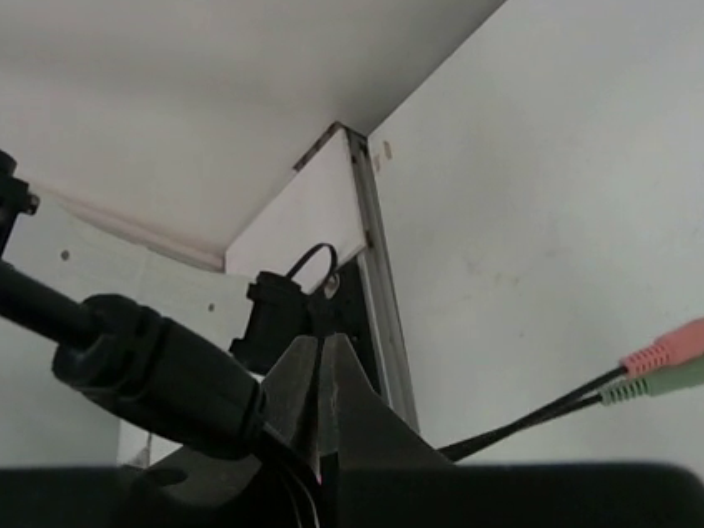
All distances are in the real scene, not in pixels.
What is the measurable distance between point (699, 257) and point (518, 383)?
0.149m

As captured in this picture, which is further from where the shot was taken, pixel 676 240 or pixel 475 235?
pixel 475 235

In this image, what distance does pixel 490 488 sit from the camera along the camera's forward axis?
0.033 metres

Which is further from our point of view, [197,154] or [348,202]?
[197,154]

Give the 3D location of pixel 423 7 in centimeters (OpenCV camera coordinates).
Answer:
(7.8, -28.1, 71.9)

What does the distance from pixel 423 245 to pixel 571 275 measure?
0.566 ft

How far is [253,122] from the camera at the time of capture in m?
0.804

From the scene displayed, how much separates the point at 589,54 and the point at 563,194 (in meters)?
0.121

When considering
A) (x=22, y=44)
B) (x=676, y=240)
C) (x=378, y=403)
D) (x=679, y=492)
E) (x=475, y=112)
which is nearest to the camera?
(x=679, y=492)

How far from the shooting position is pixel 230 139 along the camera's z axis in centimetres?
81.6

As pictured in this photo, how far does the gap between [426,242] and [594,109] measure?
0.187 metres

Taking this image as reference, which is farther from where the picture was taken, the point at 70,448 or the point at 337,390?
the point at 70,448

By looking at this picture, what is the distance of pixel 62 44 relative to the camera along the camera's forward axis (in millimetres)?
688

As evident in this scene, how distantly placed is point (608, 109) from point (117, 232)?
643mm

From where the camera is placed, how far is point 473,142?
1.984 feet

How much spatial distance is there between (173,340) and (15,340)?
1210 millimetres

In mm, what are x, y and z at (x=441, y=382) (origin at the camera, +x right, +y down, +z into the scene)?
(73, 96, 536)

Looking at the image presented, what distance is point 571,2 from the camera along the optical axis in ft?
1.839

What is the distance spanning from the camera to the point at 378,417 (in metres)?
0.095

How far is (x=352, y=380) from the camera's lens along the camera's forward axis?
111mm

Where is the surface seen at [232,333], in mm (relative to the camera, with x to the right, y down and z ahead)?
(-98, 57, 537)

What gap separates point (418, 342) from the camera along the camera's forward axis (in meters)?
0.574

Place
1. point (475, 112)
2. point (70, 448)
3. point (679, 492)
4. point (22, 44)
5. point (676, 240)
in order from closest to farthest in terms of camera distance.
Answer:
point (679, 492)
point (676, 240)
point (475, 112)
point (22, 44)
point (70, 448)
